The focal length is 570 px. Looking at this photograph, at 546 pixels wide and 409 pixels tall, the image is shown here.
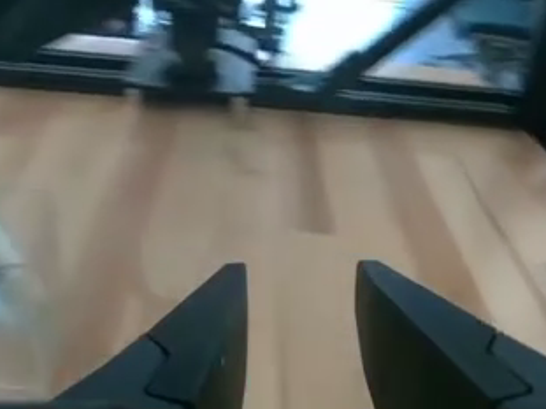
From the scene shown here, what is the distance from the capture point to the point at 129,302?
0.33 m

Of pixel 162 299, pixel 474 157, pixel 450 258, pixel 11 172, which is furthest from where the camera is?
pixel 474 157

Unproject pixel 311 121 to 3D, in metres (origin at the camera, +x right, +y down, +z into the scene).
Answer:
(0.038, -0.083, 0.569)

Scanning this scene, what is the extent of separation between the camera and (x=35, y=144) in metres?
0.48

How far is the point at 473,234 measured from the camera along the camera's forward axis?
1.409 ft

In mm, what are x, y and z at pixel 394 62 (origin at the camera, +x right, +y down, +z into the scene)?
(147, -173, 690)

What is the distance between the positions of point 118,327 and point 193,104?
1.025ft

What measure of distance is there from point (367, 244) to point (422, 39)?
25.7 centimetres

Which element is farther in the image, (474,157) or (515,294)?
(474,157)

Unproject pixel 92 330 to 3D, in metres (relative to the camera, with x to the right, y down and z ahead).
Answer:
(-0.100, 0.069, 0.311)

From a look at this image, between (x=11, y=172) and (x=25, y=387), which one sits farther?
(x=11, y=172)

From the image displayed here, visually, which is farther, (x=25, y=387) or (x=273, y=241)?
(x=273, y=241)

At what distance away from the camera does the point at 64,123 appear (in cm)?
51.2

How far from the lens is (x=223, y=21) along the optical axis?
1.844ft

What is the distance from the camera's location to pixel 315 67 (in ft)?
2.06

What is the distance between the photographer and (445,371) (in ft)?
0.23

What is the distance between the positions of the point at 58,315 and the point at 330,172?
10.05 inches

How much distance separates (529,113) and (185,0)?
0.37 meters

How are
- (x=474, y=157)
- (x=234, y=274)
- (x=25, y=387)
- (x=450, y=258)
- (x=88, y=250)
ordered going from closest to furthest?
1. (x=234, y=274)
2. (x=25, y=387)
3. (x=88, y=250)
4. (x=450, y=258)
5. (x=474, y=157)

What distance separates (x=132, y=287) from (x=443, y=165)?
309mm

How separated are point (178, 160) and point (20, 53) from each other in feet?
0.69

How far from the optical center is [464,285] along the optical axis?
0.38 metres

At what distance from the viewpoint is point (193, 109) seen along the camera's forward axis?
565 mm
